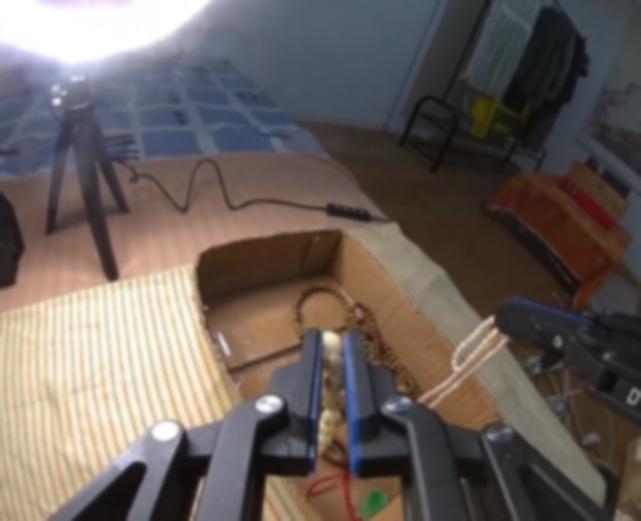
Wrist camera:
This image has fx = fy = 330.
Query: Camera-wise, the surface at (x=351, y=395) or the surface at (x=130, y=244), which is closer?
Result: surface at (x=351, y=395)
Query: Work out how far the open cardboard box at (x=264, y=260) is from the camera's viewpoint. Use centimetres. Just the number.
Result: 31.9
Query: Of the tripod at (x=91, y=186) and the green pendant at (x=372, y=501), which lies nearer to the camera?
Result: green pendant
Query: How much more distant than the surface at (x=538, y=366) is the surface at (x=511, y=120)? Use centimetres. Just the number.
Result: 104.7
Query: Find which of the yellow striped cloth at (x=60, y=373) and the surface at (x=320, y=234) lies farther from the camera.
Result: surface at (x=320, y=234)
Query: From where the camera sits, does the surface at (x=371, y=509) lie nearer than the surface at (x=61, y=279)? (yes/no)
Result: Yes.
